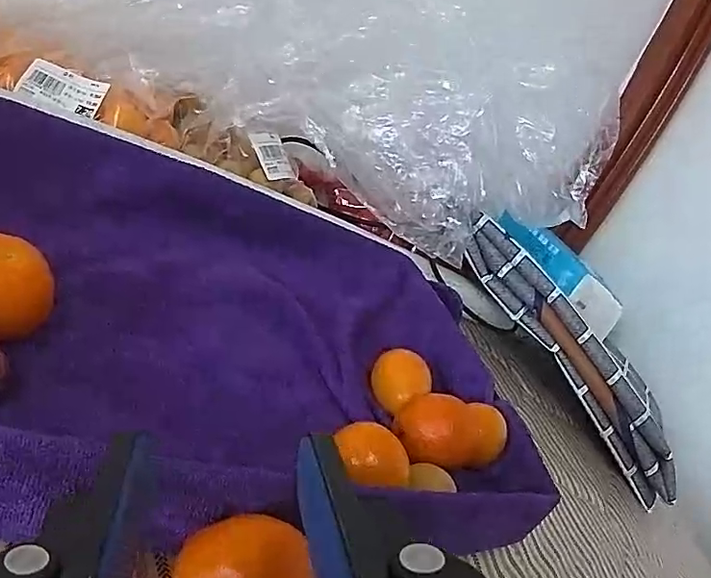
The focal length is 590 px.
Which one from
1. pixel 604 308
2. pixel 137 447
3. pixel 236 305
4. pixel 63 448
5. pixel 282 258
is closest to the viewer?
pixel 137 447

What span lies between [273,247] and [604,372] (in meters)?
0.29

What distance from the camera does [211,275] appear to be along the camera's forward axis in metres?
0.29

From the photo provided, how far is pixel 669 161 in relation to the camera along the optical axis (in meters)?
0.69

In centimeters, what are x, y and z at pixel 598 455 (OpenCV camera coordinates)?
(21.6, 13.8, 46.6)

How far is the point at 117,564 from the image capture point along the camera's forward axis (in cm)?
7.6

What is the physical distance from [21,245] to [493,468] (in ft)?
0.81

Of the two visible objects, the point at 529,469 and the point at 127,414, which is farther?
the point at 529,469

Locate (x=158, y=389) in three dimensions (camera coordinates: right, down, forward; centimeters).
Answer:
(-7.4, 3.9, 21.2)

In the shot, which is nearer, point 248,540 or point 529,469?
point 248,540

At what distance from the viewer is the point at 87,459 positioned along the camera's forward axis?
133 mm

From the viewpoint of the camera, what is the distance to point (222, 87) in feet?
1.36

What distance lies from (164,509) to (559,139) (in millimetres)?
379

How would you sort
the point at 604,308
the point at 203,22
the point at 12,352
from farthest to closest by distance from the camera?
1. the point at 604,308
2. the point at 203,22
3. the point at 12,352

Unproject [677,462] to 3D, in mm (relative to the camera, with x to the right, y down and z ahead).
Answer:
(395, 197, 609)

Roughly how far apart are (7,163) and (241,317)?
0.14m

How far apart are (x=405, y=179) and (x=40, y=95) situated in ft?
0.89

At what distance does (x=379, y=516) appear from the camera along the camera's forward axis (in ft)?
0.30

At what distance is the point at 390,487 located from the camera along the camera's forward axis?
0.654 ft

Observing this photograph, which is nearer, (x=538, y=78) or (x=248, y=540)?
(x=248, y=540)

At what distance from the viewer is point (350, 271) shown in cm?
37.2

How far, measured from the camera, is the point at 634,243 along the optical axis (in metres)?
0.72

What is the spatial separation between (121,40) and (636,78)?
2.122ft
